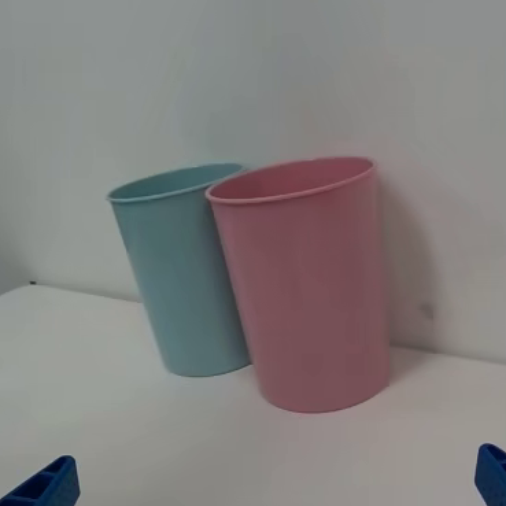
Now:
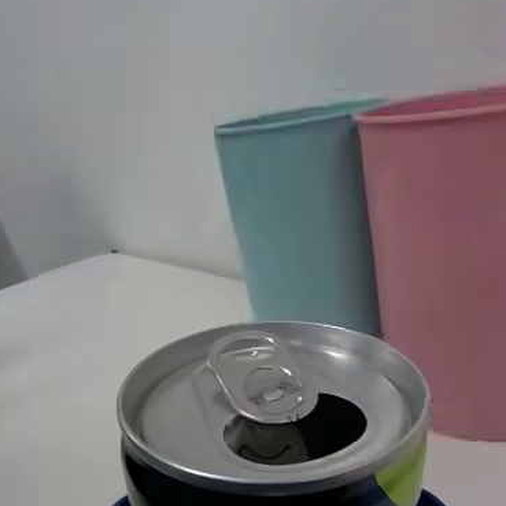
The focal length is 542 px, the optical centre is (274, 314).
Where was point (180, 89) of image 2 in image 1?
[82, 147]
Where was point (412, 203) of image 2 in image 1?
[247, 255]
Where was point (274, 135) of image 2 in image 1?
[155, 204]
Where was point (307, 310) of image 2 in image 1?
[192, 329]
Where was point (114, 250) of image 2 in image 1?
[32, 281]
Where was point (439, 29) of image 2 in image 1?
[273, 118]
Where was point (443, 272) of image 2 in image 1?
[273, 300]
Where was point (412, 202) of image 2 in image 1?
[247, 254]
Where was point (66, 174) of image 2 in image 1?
out of view
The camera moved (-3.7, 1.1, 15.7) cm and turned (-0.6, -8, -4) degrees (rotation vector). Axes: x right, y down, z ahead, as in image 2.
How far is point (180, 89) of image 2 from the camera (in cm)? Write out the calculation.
In image 1: (82, 147)
Lens distortion: small
Corrected for the turn = (82, 147) rotated by (0.6, 8, 4) degrees = (175, 137)
Shift in y = 137 - 89 = 48 px
Pixels from centre = 137 - 314 = -177 px
Depth = (focal length × move down - pixels from centre × move ahead) / shift = (542 × 1.1 - (-177) × 15.7) / 48 = (596.2 - (-2778.9)) / 48 = 3375.1 / 48 = 70.3 cm
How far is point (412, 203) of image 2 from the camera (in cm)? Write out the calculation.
In image 1: (247, 255)
Lens distortion: small
Corrected for the turn = (247, 255) rotated by (0.6, 8, 4) degrees = (327, 250)
Shift in x = 327 - 412 = -85 px
Pixels from centre = 327 - 274 = 53 px
Depth = (focal length × move right - pixels from centre × move ahead) / shift = (542 × (-3.7) - 53 × 15.7) / (-85) = (-2005.4 - 832.1) / (-85) = -2837.5 / (-85) = 33.4 cm
